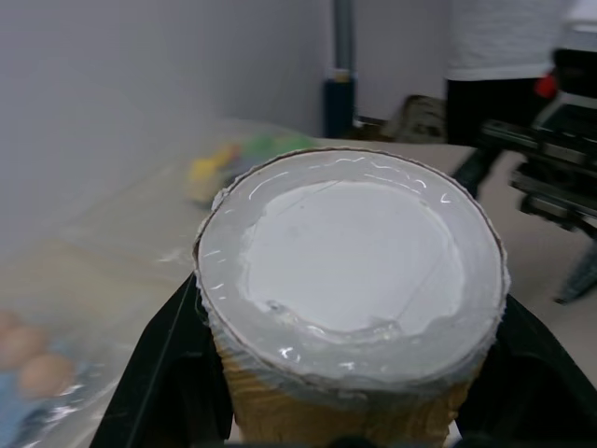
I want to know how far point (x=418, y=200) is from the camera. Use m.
0.070
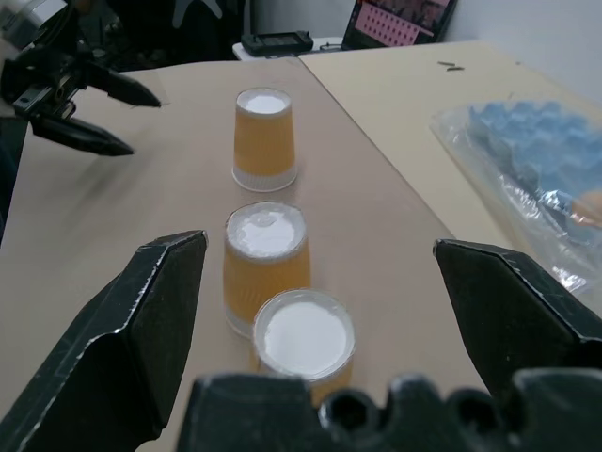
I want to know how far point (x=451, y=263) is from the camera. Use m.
0.092
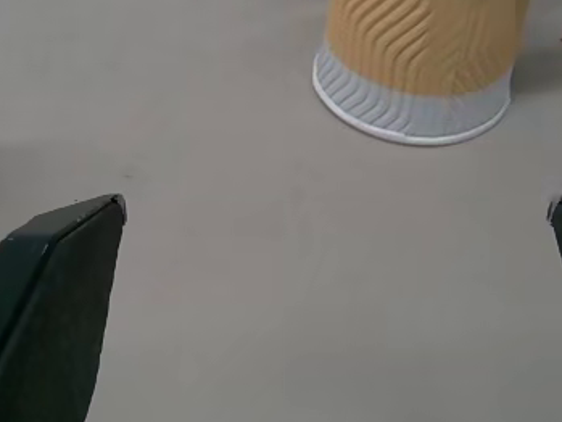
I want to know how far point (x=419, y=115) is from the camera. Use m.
0.209
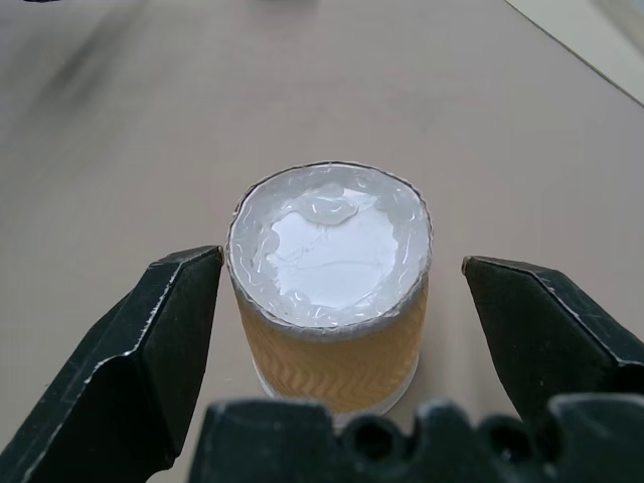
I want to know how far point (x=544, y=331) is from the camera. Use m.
0.070
